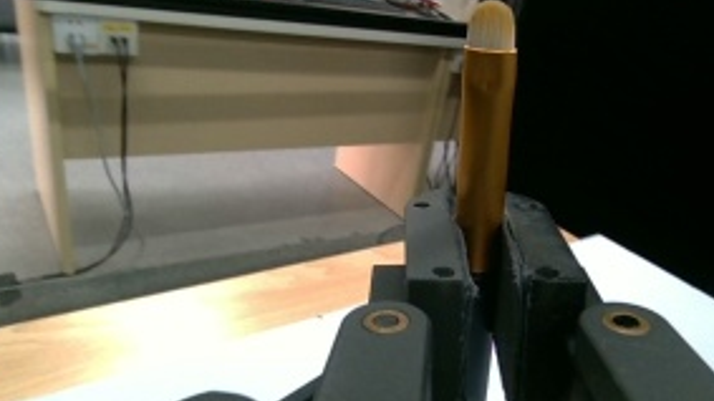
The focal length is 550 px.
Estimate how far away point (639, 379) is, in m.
0.06
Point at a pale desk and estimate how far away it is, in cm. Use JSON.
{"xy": [223, 92], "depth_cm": 150.4}
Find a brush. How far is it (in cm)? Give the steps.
Position in the image: (488, 117)
Edge pixels: (474, 273), (495, 1)
Apparent size = √((495 - 474)² + (273 - 1)²) = 273 px
True size ≈ 4.7 cm
Distance from the camera = focal length · true size / apparent size = 550 · 4.7 / 273 = 9.5 cm
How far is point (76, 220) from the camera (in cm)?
172.9
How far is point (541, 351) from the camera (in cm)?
8.1
